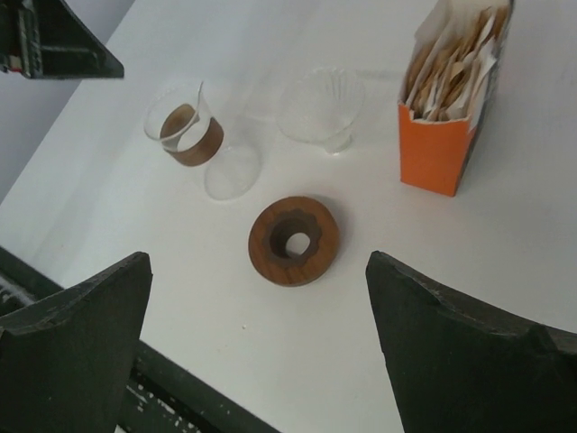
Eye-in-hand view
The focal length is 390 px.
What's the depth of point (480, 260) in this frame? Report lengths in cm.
36.2 centimetres
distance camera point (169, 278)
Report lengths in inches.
18.9 inches
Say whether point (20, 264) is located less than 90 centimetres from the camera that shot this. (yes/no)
yes
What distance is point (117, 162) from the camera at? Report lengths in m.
0.610 metres
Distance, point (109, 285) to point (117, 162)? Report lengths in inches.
22.2 inches
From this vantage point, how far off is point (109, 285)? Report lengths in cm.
10.5 centimetres
